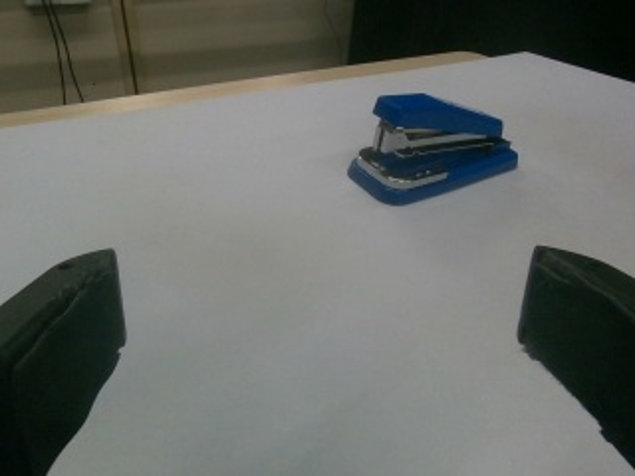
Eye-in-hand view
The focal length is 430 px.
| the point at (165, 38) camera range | 1.384m. |
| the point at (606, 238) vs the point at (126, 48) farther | The point at (126, 48). |
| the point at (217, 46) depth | 1.508m. |
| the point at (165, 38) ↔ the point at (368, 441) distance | 1.520m. |
